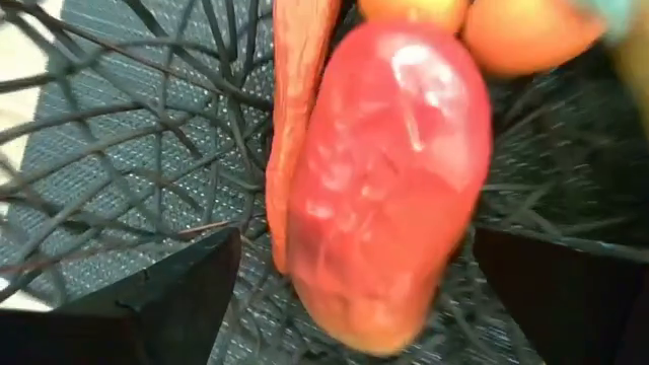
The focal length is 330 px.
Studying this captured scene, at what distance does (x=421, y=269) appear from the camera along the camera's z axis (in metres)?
0.095

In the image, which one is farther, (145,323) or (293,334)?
(293,334)

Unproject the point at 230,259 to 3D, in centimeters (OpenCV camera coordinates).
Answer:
(-2.9, 2.2, 9.7)

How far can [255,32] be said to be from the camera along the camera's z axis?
17.3 cm

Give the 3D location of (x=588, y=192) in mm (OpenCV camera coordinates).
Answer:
(108, 4, 135)

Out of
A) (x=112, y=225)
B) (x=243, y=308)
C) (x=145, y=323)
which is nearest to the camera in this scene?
(x=145, y=323)

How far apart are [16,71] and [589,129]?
13.59 inches

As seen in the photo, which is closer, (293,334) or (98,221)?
(293,334)

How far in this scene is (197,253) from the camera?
0.272 feet

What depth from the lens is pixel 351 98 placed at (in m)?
0.094

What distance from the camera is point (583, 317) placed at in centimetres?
6.7

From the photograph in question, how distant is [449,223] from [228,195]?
131 mm

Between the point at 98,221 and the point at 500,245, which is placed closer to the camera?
the point at 500,245

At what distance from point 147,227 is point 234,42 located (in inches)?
4.83

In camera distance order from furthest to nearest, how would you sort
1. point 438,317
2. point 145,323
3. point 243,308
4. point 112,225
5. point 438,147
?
point 112,225
point 243,308
point 438,317
point 438,147
point 145,323

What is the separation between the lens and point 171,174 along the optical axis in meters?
0.196

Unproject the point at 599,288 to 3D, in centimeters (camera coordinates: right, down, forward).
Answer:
(5.3, 2.1, 6.4)

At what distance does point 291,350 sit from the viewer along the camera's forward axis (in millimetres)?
177

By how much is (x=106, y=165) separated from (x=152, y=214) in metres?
0.047

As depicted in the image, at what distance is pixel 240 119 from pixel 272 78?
30 mm

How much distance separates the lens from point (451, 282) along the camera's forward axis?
155 mm

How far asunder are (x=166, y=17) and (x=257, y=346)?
200 millimetres

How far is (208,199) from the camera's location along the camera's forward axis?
19.0 centimetres
